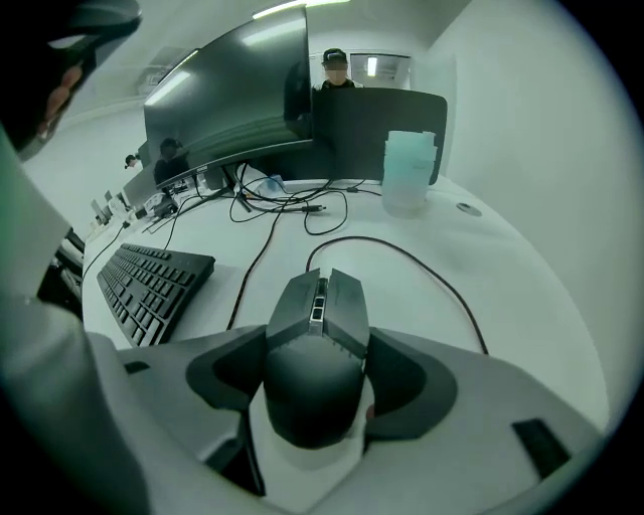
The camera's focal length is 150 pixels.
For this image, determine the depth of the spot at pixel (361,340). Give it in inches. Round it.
~3 inches

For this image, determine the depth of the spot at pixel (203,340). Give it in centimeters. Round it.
~6 centimeters

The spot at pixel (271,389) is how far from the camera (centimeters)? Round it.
~7 centimeters

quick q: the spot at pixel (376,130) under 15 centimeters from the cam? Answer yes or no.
No

